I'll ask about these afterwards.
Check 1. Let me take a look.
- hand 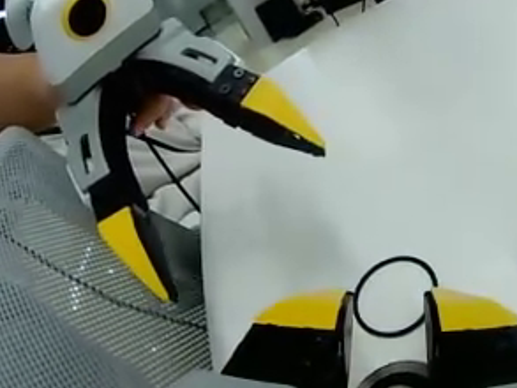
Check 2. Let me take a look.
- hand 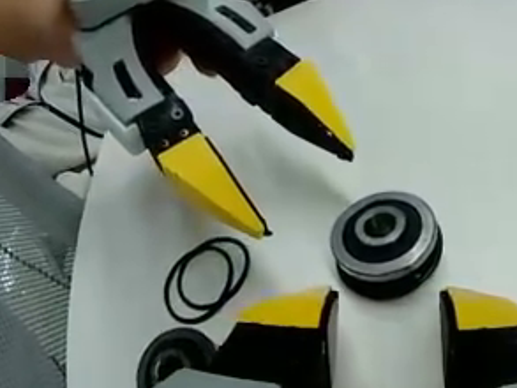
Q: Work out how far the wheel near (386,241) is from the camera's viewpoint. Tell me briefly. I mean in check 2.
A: Somewhere near 12.9 centimetres.
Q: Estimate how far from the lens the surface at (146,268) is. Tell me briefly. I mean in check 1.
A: Approximately 16.1 centimetres.
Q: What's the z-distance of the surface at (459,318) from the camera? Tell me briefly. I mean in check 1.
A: Roughly 7.6 centimetres.
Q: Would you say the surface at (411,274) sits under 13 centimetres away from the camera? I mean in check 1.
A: No.
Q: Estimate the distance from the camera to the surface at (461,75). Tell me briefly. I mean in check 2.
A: 21.6 centimetres, roughly.
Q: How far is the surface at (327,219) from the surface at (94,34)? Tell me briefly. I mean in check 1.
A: Around 17.7 centimetres, point to point.
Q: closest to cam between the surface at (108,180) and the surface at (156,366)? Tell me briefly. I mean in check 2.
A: Should be the surface at (156,366).
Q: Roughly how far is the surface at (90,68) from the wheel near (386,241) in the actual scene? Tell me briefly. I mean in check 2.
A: Estimated: 14.7 centimetres.
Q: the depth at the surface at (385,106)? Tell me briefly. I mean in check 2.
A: Roughly 22.6 centimetres.
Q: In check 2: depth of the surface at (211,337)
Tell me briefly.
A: The camera is 15.9 centimetres from the surface at (211,337).
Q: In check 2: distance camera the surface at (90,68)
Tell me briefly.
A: Depth: 15.5 centimetres.
